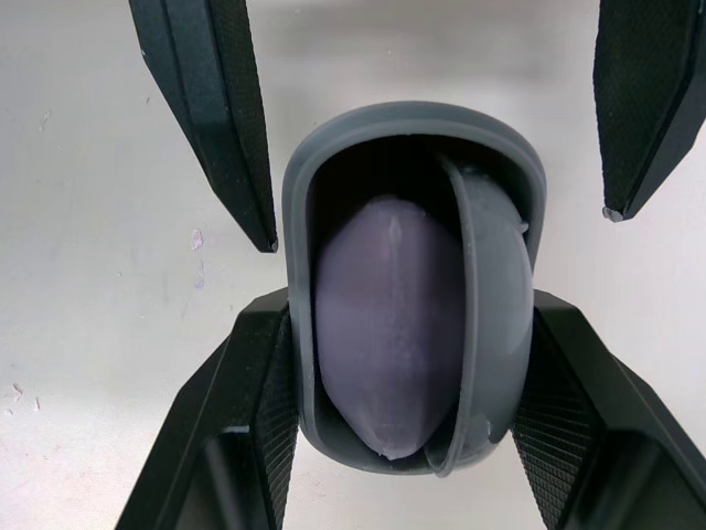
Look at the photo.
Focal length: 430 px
In reality, the oval lilac soap bar is 2.3 cm wide.
The longest measurement of the oval lilac soap bar is around 4.0 cm.
